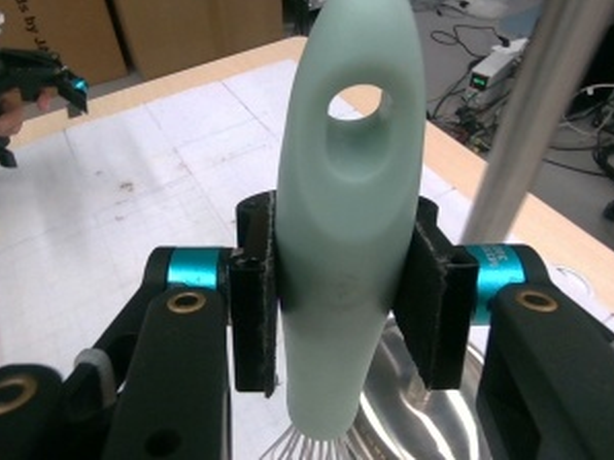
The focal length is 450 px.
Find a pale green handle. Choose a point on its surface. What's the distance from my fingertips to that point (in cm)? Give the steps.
Where the fingertips would meet: at (321, 237), depth ≈ 11.2 cm
Pale green handle: at (351, 161), depth ≈ 7.6 cm
Ahead = object depth - fingertip depth = 7.6 - 11.2 = -3.6 cm
Right of the fingertips ≈ 0.2 cm
Down from the fingertips ≈ -1.5 cm
Total distance = sqrt(ahead^2 + right^2 + down^2) = sqrt((-3.6)^2 + 0.2^2 + (-1.5)^2) = 3.9 cm
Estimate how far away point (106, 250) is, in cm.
49.0
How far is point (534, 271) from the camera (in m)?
0.079
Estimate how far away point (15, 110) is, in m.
0.482
